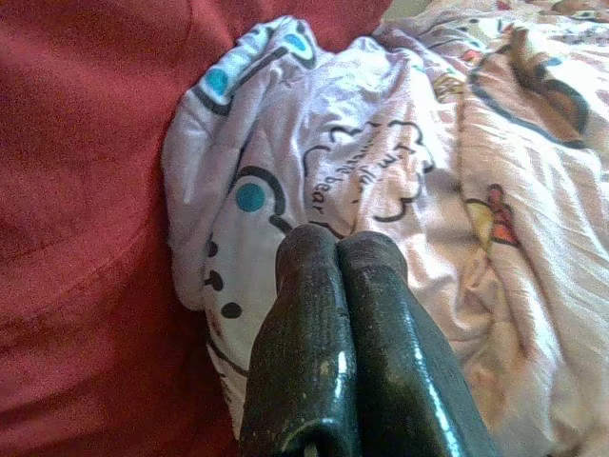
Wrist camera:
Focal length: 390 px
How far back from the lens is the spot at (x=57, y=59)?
The range from the camera to the spot at (x=57, y=59) is 19.6 cm.
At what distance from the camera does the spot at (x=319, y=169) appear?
The estimated depth of the spot at (x=319, y=169) from the camera is 35.3 cm.
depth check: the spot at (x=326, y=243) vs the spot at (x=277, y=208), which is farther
Looking at the spot at (x=326, y=243) and the spot at (x=277, y=208), the one further back is the spot at (x=277, y=208).
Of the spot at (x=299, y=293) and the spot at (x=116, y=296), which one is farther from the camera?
For the spot at (x=116, y=296) versus the spot at (x=299, y=293), the deeper object is the spot at (x=116, y=296).
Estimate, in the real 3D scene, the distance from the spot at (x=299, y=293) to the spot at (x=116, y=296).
The distance of the spot at (x=299, y=293) from the spot at (x=116, y=296) is about 32.1 cm.
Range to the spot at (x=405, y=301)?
The spot at (x=405, y=301) has a depth from the camera of 6.5 cm.
